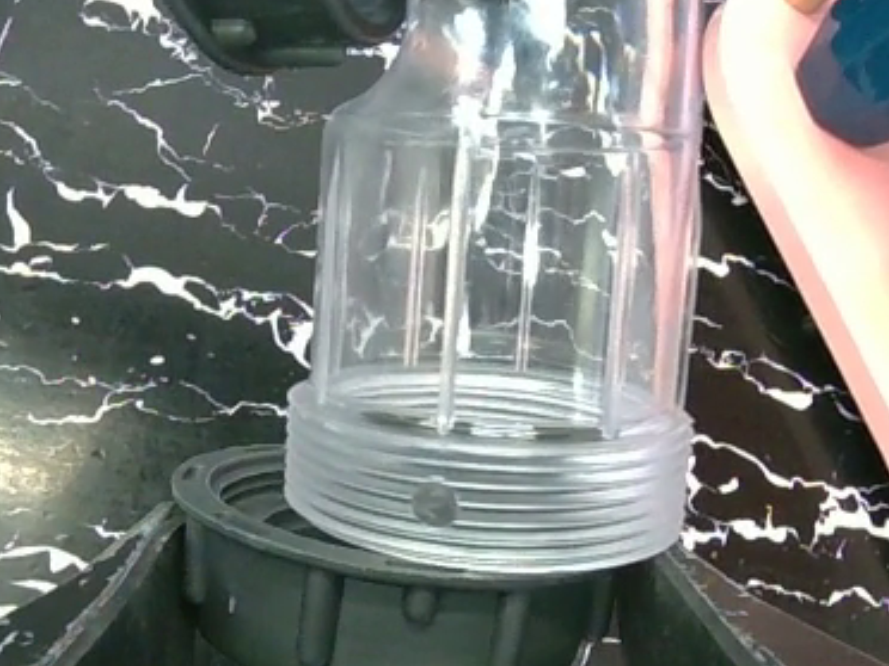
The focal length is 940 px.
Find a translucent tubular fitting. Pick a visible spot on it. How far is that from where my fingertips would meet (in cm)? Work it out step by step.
Where the fingertips would meet: at (418, 538), depth ≈ 14.9 cm
Translucent tubular fitting: at (486, 418), depth ≈ 11.3 cm
Ahead = object depth - fingertip depth = 11.3 - 14.9 = -3.6 cm
Right of the fingertips ≈ 0.9 cm
Down from the fingertips ≈ -1.9 cm
Total distance = √(ahead² + right² + down²) = √((-3.6)² + 0.9² + (-1.9)²) = 4.2 cm
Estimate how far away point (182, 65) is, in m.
0.368
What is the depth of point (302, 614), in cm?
11.4
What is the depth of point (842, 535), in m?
0.421
